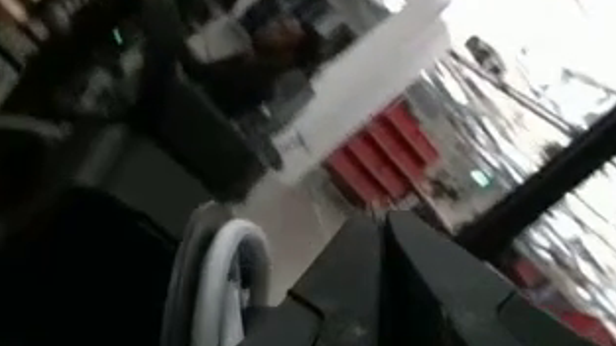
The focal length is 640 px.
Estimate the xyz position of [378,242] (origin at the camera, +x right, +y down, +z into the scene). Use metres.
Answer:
(0.010, 0.010, 0.091)

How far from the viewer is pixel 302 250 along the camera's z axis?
5.212 metres

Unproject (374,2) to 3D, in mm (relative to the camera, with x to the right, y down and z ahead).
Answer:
(557, -1415, 5212)

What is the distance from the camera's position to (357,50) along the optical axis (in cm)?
521.3

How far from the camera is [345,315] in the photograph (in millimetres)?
69

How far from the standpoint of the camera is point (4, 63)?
10.591 ft

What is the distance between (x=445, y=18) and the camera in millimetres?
5167

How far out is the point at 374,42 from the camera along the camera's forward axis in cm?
520.3

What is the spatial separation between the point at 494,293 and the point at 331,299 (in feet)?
0.061

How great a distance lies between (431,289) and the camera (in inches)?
2.95

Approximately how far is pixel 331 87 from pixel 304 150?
0.585m

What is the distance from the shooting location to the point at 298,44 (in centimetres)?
266.3

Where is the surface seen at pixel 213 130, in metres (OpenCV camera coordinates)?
(-0.034, -0.015, 0.229)

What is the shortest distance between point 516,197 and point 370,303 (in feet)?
1.995

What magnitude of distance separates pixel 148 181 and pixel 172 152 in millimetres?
19

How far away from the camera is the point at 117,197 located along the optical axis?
19.2 centimetres

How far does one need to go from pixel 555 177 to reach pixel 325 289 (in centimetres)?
61.4
